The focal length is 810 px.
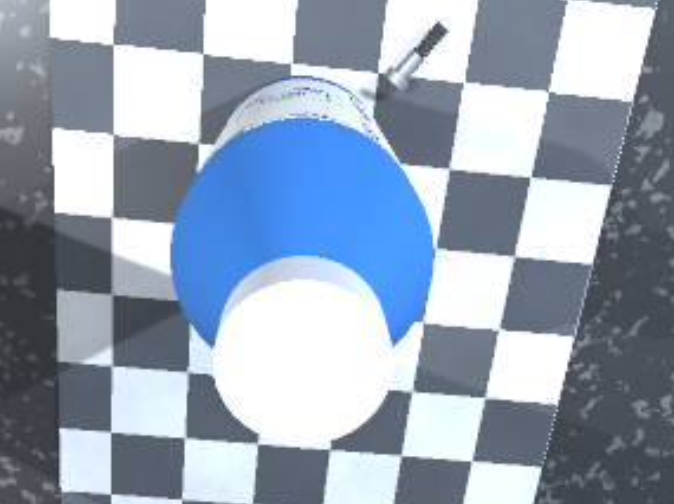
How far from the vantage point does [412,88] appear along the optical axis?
0.986 feet

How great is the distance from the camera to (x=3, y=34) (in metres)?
0.291

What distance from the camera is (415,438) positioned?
0.343m

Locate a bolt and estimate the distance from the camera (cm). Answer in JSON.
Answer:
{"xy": [415, 57], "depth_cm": 29.0}

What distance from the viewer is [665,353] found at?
338 millimetres

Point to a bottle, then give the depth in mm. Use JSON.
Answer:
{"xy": [301, 311], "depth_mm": 130}
